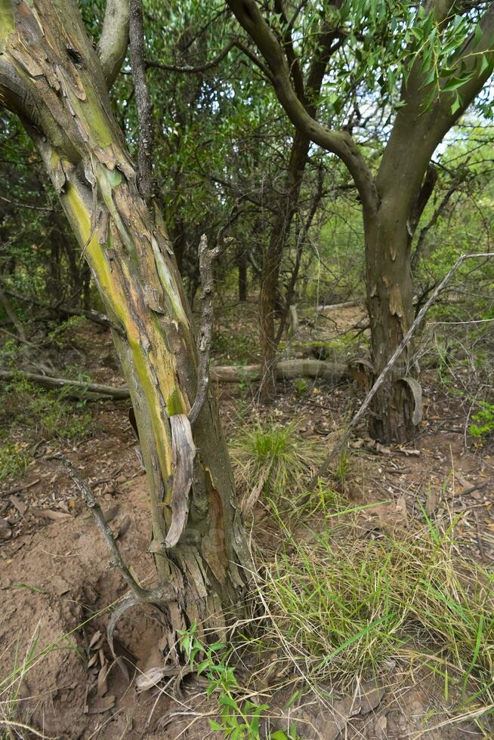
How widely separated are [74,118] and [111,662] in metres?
2.38

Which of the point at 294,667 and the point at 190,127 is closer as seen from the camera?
the point at 294,667

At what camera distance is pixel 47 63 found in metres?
1.25

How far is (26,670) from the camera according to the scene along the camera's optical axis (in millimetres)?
1776

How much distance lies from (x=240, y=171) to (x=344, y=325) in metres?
2.52

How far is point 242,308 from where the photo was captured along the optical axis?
598 cm

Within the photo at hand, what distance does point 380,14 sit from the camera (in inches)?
62.8

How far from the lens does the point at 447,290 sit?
10.3 feet

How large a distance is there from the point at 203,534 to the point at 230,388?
2.68 meters

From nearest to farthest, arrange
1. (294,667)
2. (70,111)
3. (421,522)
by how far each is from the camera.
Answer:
1. (70,111)
2. (294,667)
3. (421,522)

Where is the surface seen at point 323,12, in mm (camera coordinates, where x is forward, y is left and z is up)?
(2084, -410, 1913)

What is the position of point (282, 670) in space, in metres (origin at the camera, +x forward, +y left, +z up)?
(1.71, -0.15, -1.32)

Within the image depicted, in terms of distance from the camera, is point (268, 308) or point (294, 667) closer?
point (294, 667)

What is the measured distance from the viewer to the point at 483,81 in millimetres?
2193

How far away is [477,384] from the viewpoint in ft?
10.0

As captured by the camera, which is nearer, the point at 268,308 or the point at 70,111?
the point at 70,111

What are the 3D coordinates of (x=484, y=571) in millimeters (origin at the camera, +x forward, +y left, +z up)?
(1852, -1129, -960)

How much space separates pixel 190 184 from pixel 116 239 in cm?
257

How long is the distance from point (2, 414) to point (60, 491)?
1.13 m

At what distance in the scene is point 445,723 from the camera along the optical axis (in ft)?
4.81

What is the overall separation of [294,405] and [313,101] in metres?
2.55

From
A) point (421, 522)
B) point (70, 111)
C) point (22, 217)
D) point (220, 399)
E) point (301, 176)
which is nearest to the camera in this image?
point (70, 111)

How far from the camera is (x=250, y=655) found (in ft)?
5.97
